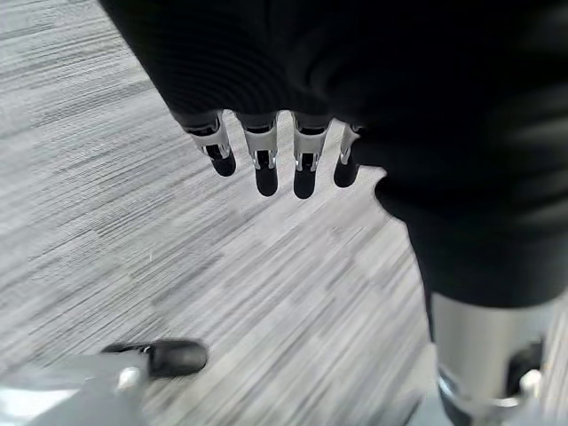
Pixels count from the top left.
Operator: Which one is farther, camera-wise: point (141,334) or point (159,154)?
Options: point (141,334) | point (159,154)
Robot: point (159,154)
Operator: How much farther from the camera is point (258,296) than point (314,169)?
Options: 164.8 centimetres | 84.3 centimetres | 322.5 centimetres | 43.1 centimetres
Robot: 43.1 centimetres
Operator: Distance of point (37,255) from the lens?
Options: 26.0 centimetres | 7.1 centimetres | 50.0 centimetres | 13.6 centimetres
Robot: 50.0 centimetres
Operator: Which of these two is further from the camera: point (374,363), point (464,281)?
Options: point (374,363) | point (464,281)
Robot: point (374,363)
Operator: I'm wondering how far point (464,281) is from point (159,154).
Options: 106.3 centimetres | 67.5 centimetres | 167.7 centimetres
Robot: 67.5 centimetres
Operator: Checking: how far is point (258,296) from point (374,363)?
Options: 11.3 centimetres | 31.2 centimetres | 18.8 centimetres | 51.6 centimetres
Robot: 31.2 centimetres
